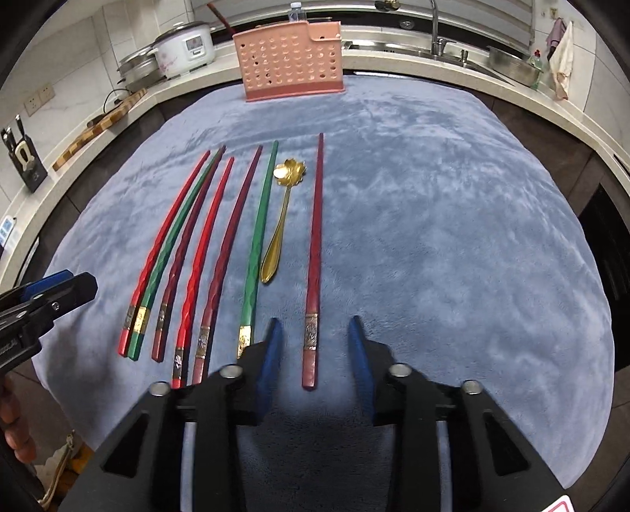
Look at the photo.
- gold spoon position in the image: 279,220
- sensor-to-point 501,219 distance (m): 0.16
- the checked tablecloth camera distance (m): checked tablecloth not found
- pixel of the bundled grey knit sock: no bundled grey knit sock in this image
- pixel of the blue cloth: 433,205
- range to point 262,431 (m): 0.10
